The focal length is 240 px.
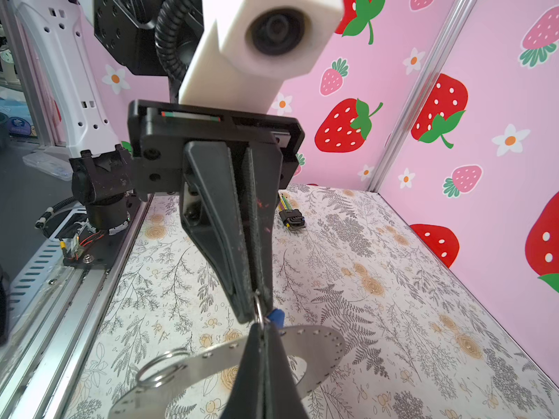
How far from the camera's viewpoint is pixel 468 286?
59.2 cm

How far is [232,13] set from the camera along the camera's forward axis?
6.6cm

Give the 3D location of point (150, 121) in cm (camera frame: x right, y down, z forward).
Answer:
(-6.2, -3.9, 10.7)

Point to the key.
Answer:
(276, 315)

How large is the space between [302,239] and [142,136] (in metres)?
0.475

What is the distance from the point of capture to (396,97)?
2.433 ft

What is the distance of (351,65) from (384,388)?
2.279 feet

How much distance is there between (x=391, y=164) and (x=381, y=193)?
0.102 meters

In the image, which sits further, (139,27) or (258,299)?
(139,27)

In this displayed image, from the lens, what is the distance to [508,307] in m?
0.517

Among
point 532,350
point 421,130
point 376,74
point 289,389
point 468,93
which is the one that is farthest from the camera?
point 421,130

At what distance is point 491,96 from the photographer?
0.573 metres

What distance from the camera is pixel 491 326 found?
0.493 m

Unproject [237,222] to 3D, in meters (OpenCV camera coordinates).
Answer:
(-0.020, 0.005, 0.109)

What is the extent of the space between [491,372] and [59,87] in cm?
76.9

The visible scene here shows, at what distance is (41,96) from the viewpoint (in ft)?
1.771

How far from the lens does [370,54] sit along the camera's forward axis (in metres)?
0.659

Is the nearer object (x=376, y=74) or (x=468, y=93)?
(x=468, y=93)
